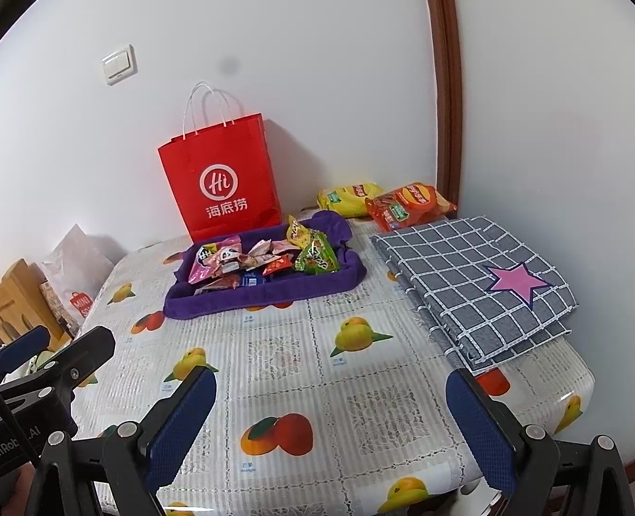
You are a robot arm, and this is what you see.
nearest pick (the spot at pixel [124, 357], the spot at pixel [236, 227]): the spot at pixel [124, 357]
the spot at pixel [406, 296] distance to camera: 42.9 centimeters
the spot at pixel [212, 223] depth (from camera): 64.2 centimeters
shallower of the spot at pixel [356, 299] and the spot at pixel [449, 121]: the spot at pixel [356, 299]
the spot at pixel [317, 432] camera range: 26.9 centimeters
